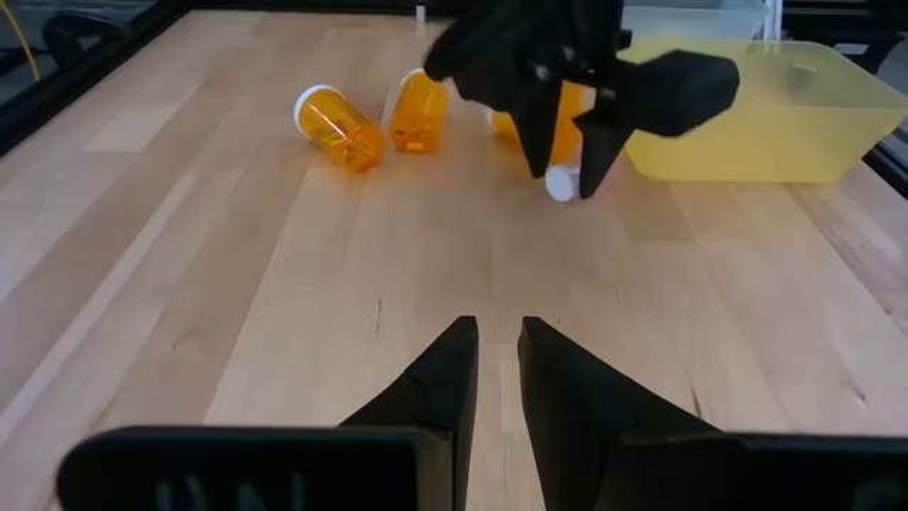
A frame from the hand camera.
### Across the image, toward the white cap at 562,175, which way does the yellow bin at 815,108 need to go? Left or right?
Left

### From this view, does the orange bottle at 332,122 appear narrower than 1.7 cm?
No

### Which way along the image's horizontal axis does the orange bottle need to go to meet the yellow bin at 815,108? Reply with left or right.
Right

